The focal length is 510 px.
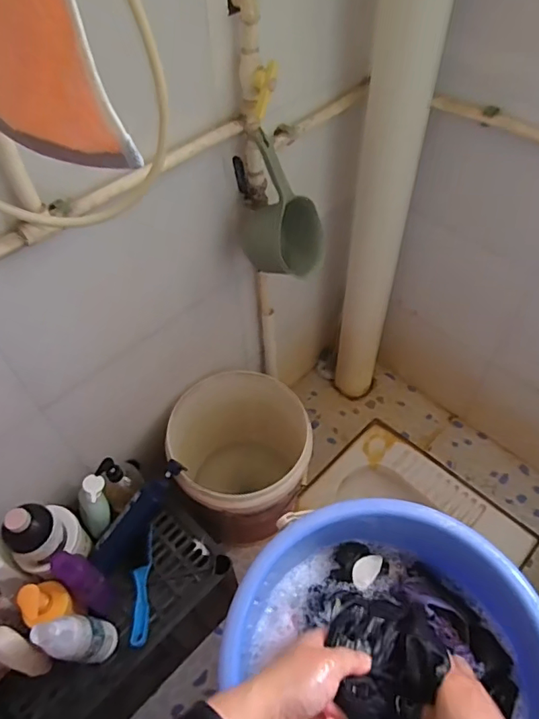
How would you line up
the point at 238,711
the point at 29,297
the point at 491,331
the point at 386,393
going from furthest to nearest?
the point at 386,393 > the point at 491,331 > the point at 29,297 > the point at 238,711

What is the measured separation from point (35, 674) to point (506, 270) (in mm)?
1171

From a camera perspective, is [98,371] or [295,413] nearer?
[98,371]

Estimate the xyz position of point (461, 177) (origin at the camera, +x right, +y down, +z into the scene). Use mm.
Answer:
(365, -346, 974)

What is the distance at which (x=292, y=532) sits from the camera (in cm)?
56.2

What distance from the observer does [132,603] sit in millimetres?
960

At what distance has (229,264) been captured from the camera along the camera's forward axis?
1005 millimetres

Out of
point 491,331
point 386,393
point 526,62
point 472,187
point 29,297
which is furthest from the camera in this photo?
point 386,393

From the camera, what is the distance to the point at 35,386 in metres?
0.838

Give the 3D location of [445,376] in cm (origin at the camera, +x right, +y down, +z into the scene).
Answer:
(48.0, 4.7, 139.7)

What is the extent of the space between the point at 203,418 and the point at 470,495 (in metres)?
0.718

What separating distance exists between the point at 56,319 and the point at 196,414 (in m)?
0.469

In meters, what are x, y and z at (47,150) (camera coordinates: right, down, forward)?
(-0.122, -0.115, 0.282)

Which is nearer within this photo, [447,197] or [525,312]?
[447,197]

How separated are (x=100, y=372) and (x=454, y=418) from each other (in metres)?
0.969

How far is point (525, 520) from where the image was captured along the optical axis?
1.282 m

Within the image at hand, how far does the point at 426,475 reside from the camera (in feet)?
4.476

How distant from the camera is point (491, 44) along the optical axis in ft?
2.745

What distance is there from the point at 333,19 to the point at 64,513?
3.095 feet

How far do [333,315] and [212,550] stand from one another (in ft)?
2.485

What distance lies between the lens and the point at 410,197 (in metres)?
1.018

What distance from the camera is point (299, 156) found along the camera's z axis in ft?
3.458
